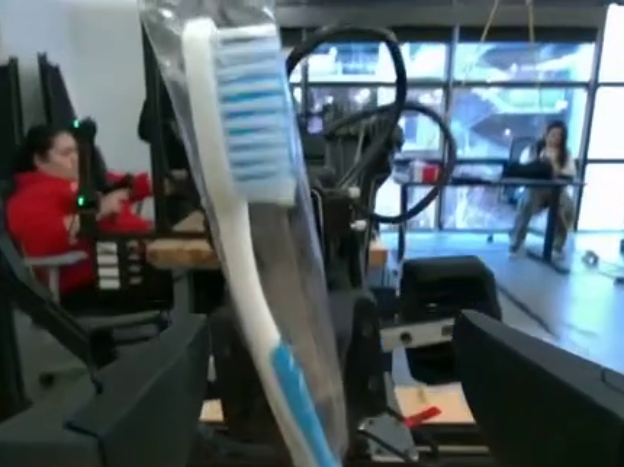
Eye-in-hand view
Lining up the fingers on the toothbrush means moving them 2.4 cm left and 5.7 cm up.
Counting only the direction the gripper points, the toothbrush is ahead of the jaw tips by 1.8 cm.
